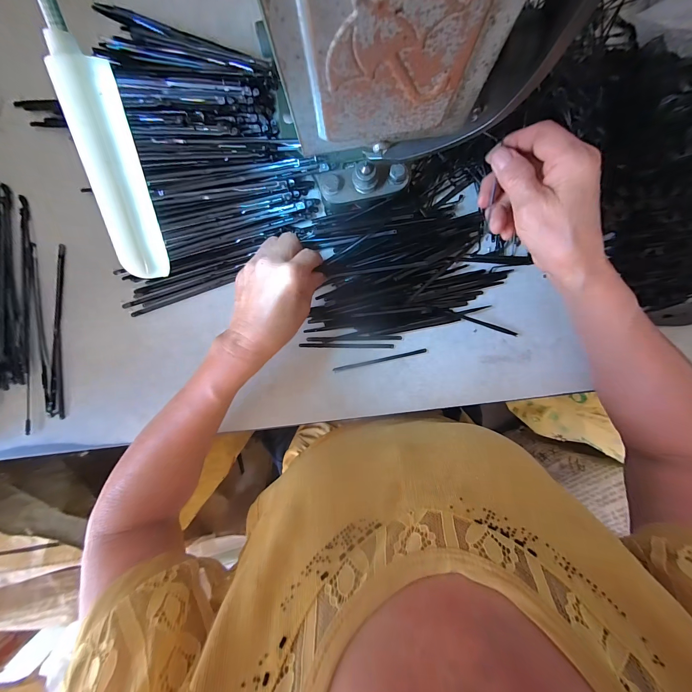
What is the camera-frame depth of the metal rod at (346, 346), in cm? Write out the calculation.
Edge pixels: (299, 345), (394, 346)
Actual size across the line of sight ≈ 10.1 cm
Size in the image = √((394 - 299)² + (346 - 345)²) = 95 px
Focal length ≈ 310 px
Depth = focal length · actual size / size in the image = 310 · 10.1 / 95 = 33.0 cm
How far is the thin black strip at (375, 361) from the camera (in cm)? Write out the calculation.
Edge pixels: (333, 370), (427, 350)
Actual size across the line of sight ≈ 10.2 cm
Size in the image = √((427 - 333)² + (370 - 350)²) = 96 px
Depth = focal length · actual size / size in the image = 310 · 10.2 / 96 = 32.9 cm
